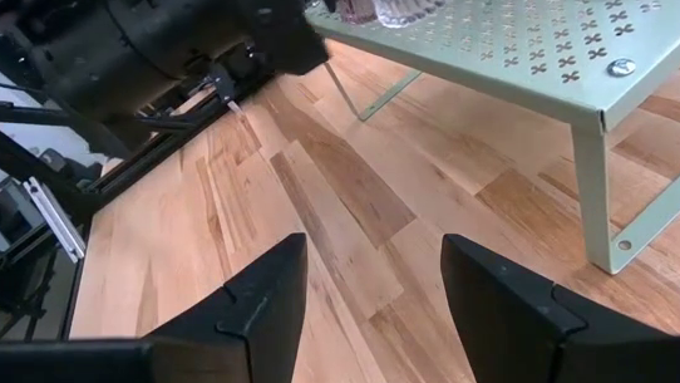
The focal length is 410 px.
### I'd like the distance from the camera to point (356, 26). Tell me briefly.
Roughly 316 millimeters.

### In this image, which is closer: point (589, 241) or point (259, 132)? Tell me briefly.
It looks like point (589, 241) is nearer.

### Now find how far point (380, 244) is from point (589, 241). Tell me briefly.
Just about 158 millimeters.

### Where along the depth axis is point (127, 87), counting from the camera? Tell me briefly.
Roughly 201 millimeters.

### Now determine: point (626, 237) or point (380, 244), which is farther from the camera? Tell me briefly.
It would be point (380, 244).

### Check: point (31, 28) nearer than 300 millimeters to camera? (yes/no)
yes

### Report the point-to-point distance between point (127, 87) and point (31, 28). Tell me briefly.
Best guess: 52 millimeters.

